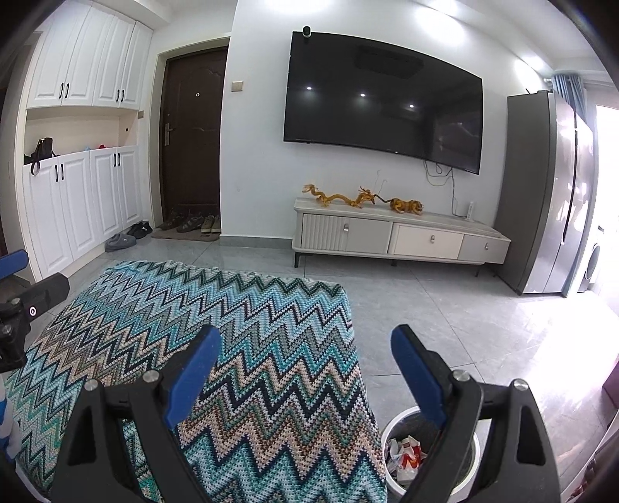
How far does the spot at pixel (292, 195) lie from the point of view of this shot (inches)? The spot at pixel (292, 195) sits about 65.8 inches away.
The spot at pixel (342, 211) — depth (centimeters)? I'd say 144.6 centimeters.
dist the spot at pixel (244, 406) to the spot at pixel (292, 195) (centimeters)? Around 157.1 centimeters.
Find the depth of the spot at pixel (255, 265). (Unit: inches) Roughly 62.6 inches from the viewpoint.
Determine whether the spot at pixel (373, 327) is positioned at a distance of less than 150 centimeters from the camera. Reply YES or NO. YES
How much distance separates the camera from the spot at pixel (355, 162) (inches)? Roughly 60.9 inches from the viewpoint.
